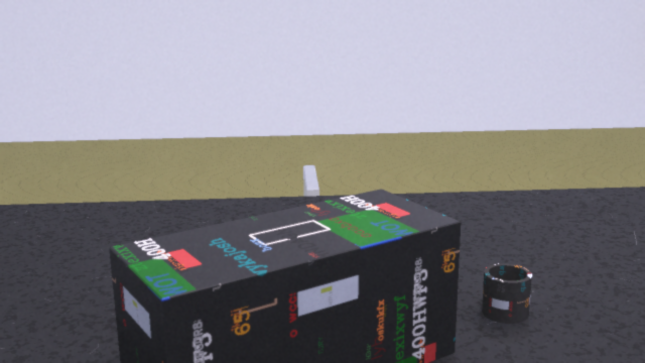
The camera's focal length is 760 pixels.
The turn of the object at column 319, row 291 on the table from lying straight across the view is 33 deg.
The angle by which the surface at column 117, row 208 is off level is 0 deg.
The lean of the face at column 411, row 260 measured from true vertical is 0 deg.
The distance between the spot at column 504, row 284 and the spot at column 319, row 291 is 21 cm.
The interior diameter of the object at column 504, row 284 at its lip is 3 cm.
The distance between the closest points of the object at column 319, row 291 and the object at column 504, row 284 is 7 cm.
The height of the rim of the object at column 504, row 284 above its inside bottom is 3 cm.
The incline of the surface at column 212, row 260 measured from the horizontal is 0 deg.
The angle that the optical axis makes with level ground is 17 deg.
